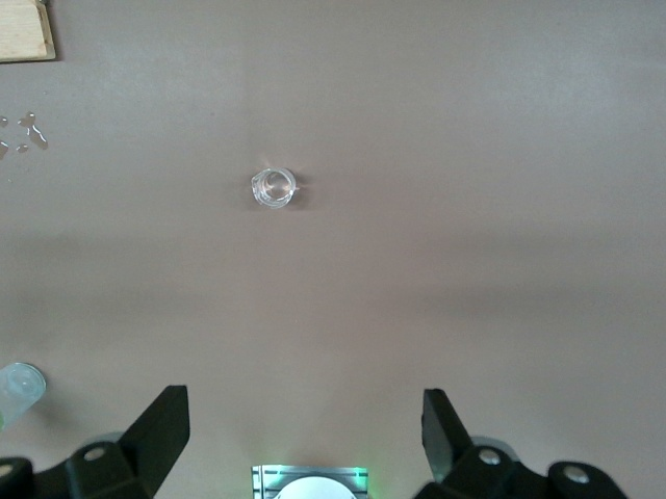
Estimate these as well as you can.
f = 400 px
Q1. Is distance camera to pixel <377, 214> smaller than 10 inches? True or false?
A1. False.

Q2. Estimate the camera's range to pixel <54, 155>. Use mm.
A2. 544 millimetres.

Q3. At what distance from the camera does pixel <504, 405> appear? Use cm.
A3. 64.4 centimetres.

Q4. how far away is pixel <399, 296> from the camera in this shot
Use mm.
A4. 595 millimetres.

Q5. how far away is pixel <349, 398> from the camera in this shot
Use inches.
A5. 25.4 inches.

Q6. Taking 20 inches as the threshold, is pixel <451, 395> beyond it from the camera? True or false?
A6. True.

